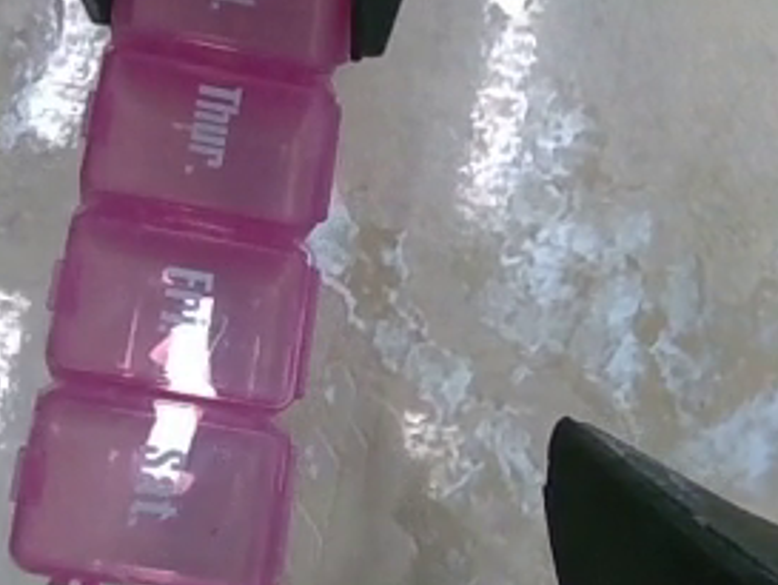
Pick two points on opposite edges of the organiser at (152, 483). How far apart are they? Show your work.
Physical span ≈ 3.9 cm
Edge pixels: (97, 85), (337, 115)
Apparent span = √((337 − 97)² + (115 − 85)²) = 242 px
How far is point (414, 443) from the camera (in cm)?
23.9
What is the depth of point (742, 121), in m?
0.25
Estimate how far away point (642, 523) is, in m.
0.11
